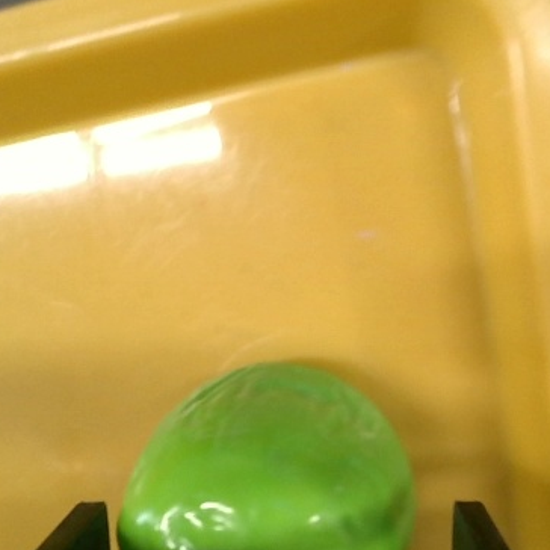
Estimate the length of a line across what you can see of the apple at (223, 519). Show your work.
Real size ~ 6.6 cm
Edge pixels: (120, 519), (413, 519)
Size in the image = 413 - 120 = 293 px
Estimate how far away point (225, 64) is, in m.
0.17
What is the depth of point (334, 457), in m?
0.13
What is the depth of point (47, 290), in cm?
18.8
